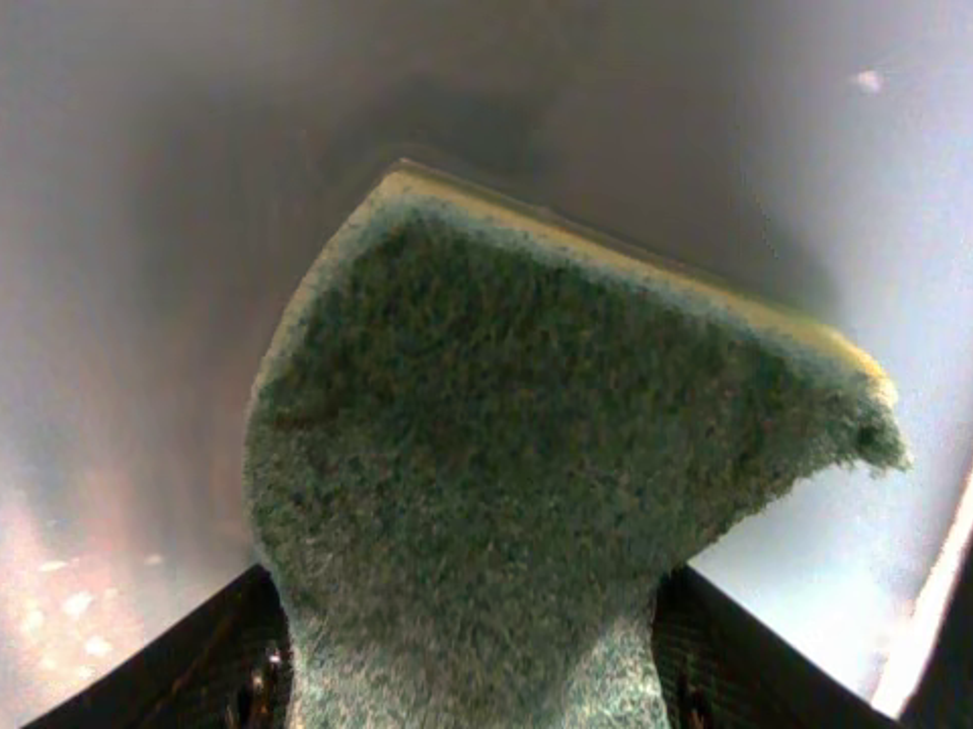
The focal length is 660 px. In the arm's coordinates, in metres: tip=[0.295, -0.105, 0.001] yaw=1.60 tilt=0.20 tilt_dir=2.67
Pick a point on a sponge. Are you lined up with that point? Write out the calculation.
Sponge: at (528, 446)
Spot straight below the gripper: (466, 598)
Error right in the image ~ 0.007 m
Error up in the image ~ 0.028 m
Image right, in the arm's axes = (cos(yaw), sin(yaw)) = (cos(1.60), sin(1.60)) = (-0.029, 1.000)
Image up, in the arm's axes = (-sin(yaw), cos(yaw)) = (-1.000, -0.029)
Move = error right * image right + error up * image up = 0.007 * (-0.029, 1.000) + 0.028 * (-1.000, -0.029) = (-0.028, 0.006) m
Goal = tip + move = (0.295, -0.105) + (-0.028, 0.006) = (0.267, -0.099) m
Distance to move = sqrt((-0.028)**2 + 0.006**2) = 0.029 m
Lined up (within 0.02 m)? 0.029 >= 0.02, so no
